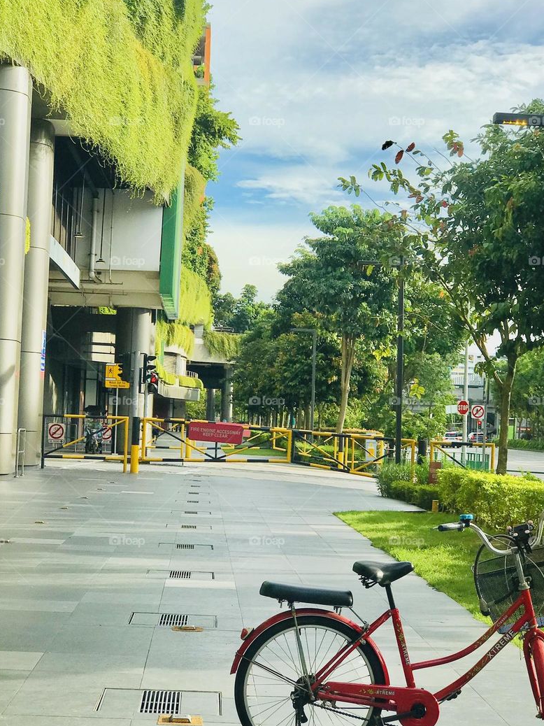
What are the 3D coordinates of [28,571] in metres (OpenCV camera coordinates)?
(-2.30, 1.97, 9.05)

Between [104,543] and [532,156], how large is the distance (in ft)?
22.7

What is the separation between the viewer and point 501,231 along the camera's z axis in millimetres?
11795

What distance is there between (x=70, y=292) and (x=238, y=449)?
27.3 ft

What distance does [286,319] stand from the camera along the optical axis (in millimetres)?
53363

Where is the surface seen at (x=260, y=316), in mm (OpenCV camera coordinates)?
(-918, -3686, 76424)

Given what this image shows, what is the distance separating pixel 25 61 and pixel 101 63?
119 inches

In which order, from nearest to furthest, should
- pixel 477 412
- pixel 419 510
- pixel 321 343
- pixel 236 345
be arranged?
pixel 419 510, pixel 477 412, pixel 321 343, pixel 236 345

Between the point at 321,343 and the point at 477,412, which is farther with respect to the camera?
the point at 321,343

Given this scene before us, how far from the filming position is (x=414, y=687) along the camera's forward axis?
4.45 metres

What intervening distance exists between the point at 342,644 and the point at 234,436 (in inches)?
977

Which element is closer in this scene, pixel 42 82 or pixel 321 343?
pixel 42 82

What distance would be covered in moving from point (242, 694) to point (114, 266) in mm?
26950

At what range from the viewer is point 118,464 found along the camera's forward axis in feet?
91.8

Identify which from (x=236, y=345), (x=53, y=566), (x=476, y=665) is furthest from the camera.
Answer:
(x=236, y=345)

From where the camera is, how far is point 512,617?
173 inches

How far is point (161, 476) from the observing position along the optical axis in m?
24.0

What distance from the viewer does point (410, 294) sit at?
1394 inches

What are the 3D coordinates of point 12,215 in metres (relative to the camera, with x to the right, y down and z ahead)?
(-5.27, -2.99, 19.47)

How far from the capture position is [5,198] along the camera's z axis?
19.4 m

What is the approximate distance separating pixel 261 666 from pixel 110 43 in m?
20.1

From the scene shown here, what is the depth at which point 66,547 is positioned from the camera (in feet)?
35.3

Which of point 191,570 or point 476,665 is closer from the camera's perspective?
point 476,665
